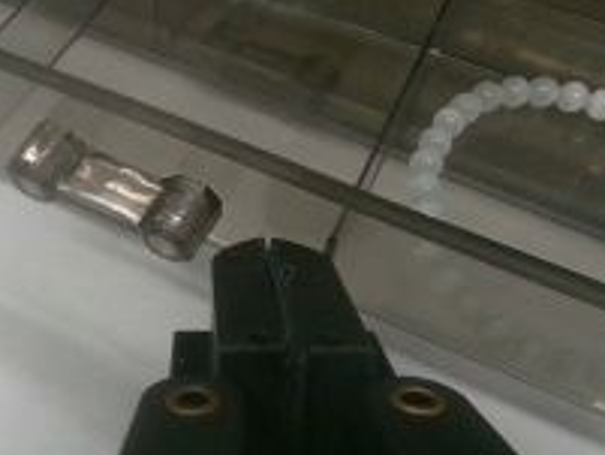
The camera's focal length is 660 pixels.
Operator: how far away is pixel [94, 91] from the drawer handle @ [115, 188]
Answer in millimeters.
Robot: 15 mm or so.
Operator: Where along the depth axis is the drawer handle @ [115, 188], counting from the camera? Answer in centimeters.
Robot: It's 10 cm away.
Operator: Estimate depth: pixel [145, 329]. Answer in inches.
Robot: Close to 5 in.
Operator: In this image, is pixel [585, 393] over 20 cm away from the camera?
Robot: No
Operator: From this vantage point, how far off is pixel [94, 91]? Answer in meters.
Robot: About 0.10 m.
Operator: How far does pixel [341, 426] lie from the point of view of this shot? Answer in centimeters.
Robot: Somewhere near 7 cm.
